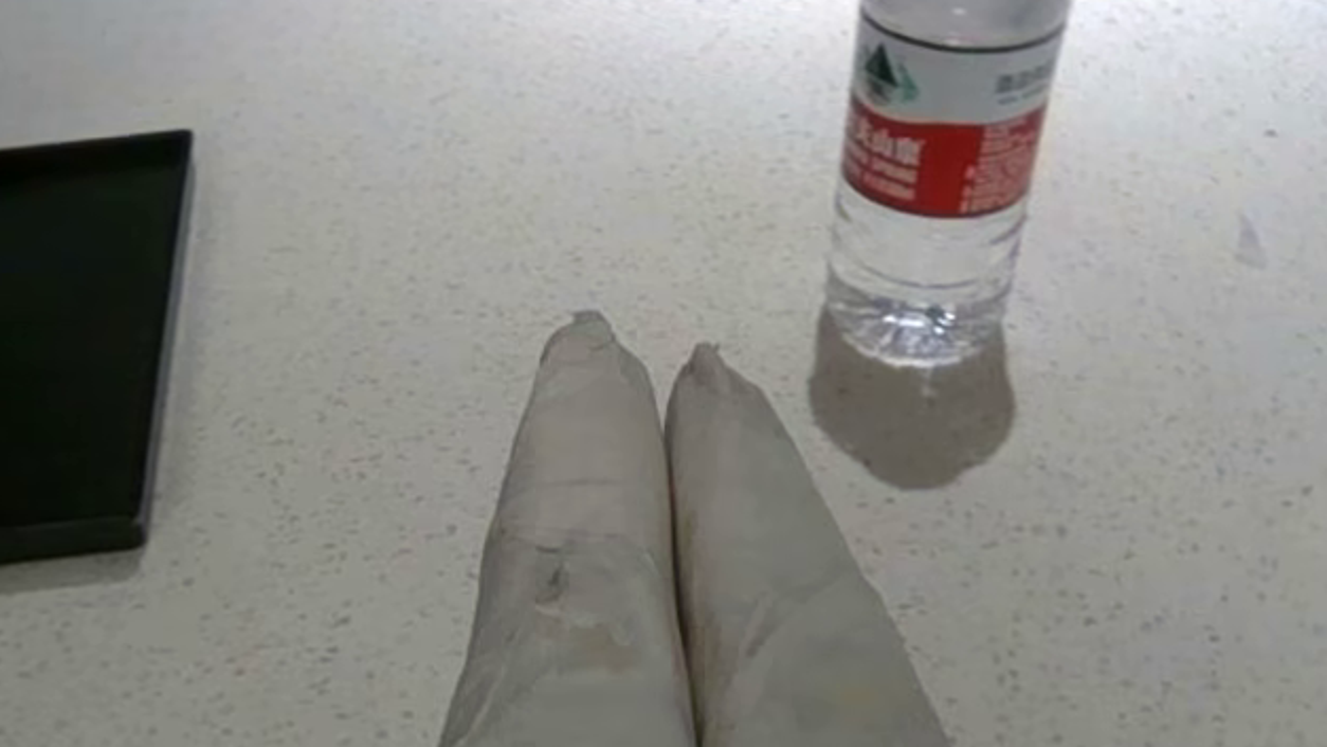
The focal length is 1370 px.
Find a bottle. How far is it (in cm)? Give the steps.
Pixel: (951, 94)
Edges: (852, 50), (1054, 74)
Size in pixels = √((1054 − 852)² + (74 − 50)²) = 203 px
Actual size ≈ 5.9 cm
Distance from the camera = focal length × actual size / size in pixels = 1370 × 5.9 / 203 = 39.8 cm
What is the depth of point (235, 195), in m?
0.564
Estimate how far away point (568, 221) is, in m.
0.538
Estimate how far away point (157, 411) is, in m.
0.453
